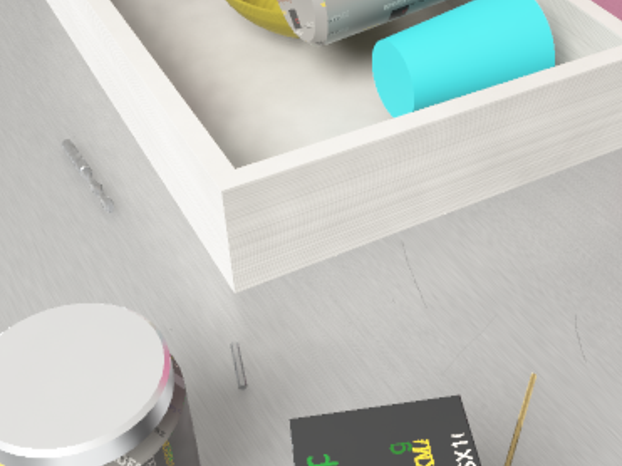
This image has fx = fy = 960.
The extra depth of the spot at (x=133, y=59) over the spot at (x=141, y=349) is 22.1 cm.
Measured from the camera, the spot at (x=252, y=14) is 70.8 cm away.
Out of the spot at (x=148, y=96) and the spot at (x=404, y=443), closest to the camera is the spot at (x=404, y=443).
From the spot at (x=242, y=253) to the cup at pixel (x=463, y=52) it is 20.2 cm.
